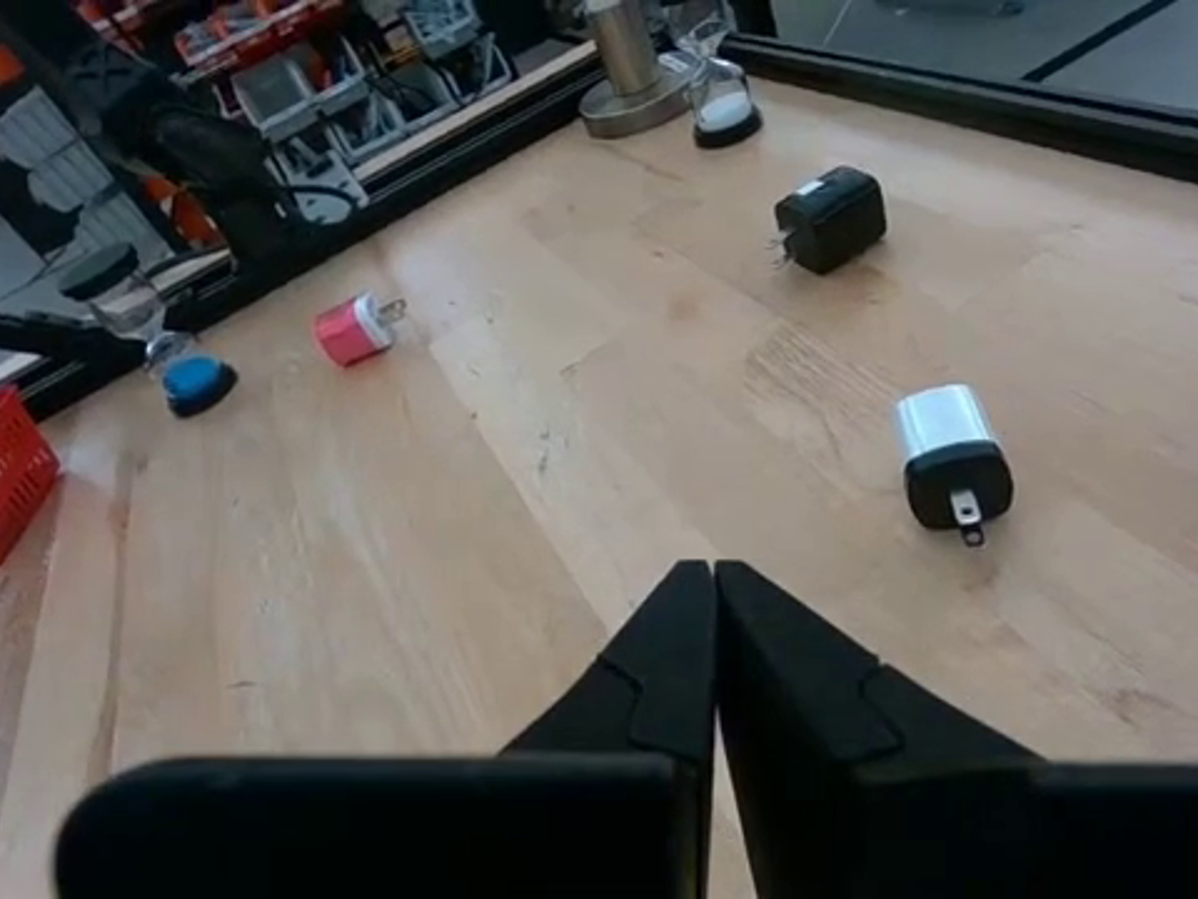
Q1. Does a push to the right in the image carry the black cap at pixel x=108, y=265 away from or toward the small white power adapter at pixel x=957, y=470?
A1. Toward

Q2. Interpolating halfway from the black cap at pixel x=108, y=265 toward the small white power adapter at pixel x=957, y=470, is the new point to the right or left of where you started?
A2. Right

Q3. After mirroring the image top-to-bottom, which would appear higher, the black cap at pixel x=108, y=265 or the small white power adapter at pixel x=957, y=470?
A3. The small white power adapter

